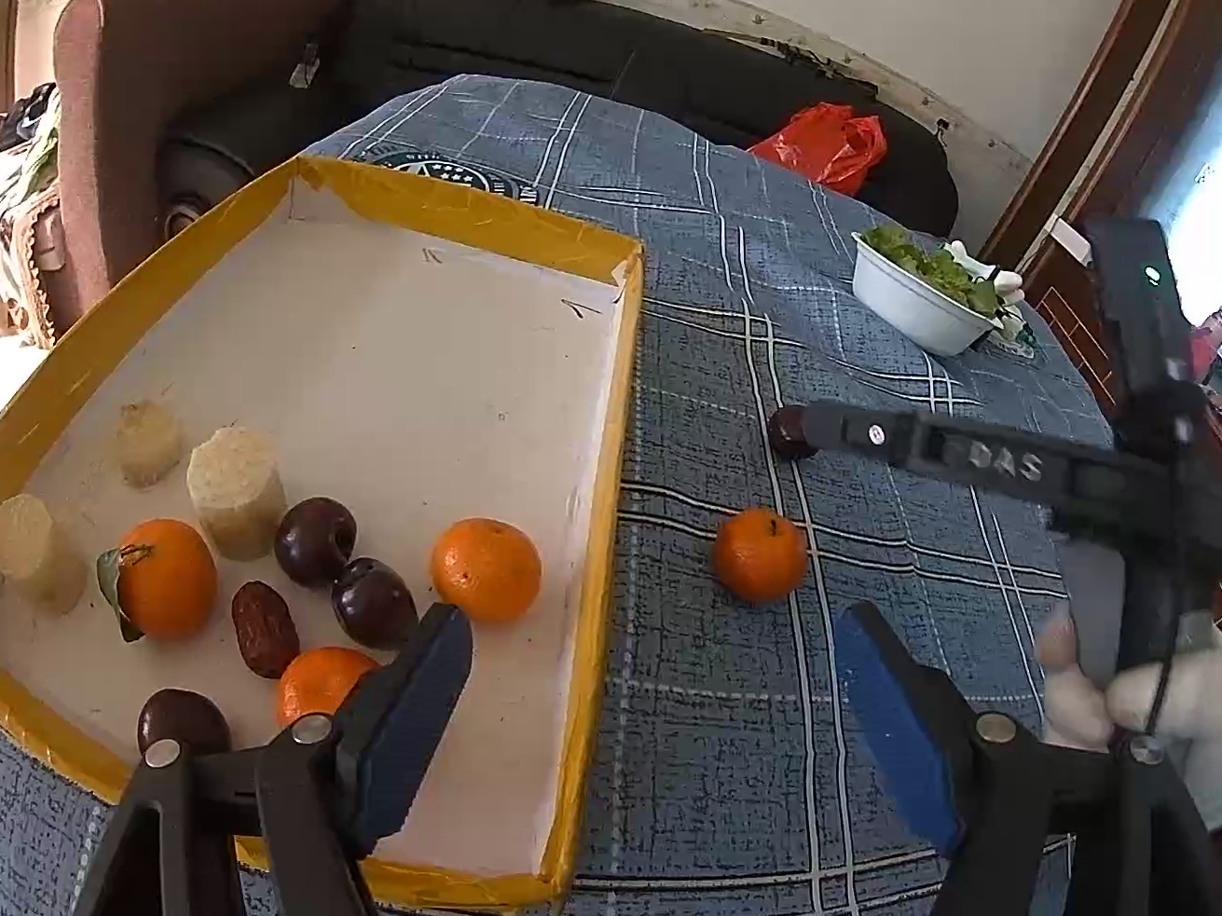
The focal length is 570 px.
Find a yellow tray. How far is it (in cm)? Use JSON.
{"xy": [432, 348], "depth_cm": 25.1}
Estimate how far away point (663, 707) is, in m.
0.179
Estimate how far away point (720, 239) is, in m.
0.423
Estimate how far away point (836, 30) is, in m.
1.287
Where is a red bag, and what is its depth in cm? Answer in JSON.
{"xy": [825, 145], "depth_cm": 100.3}
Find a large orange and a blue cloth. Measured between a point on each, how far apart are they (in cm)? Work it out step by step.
Large orange: pixel (483, 562), depth ≈ 15.9 cm
Blue cloth: pixel (752, 890), depth ≈ 14.1 cm
Offset across the image ≈ 13.3 cm
Depth offset = 15.9 - 14.1 = 1.8 cm
Distance = √(offset across the image² + depth offset²) = √(13.3² + 1.8²) = 13.4 cm
